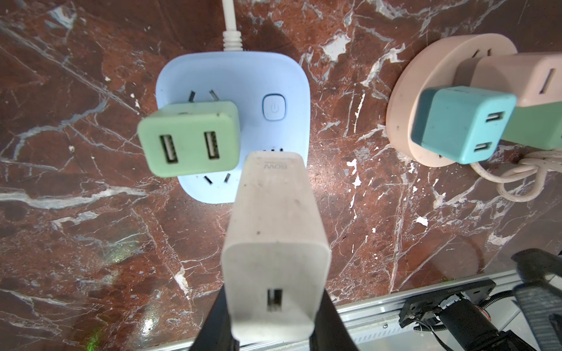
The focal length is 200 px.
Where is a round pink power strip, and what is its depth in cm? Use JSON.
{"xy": [430, 71], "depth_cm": 14.7}
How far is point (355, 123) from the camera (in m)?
0.183
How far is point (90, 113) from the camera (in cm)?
13.8
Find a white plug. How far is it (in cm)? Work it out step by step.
Position in the image: (276, 259)
Endpoints: (223, 248), (328, 244)
Size in the image = sqrt((328 - 223)**2 + (248 - 244)**2) = 105 px
Real size ~ 2.9 cm
Depth = focal length * real size / size in the image = 200 * 2.9 / 105 = 5.5 cm
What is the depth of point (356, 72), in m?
0.163
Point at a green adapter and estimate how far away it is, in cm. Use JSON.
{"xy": [190, 134], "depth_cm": 8.5}
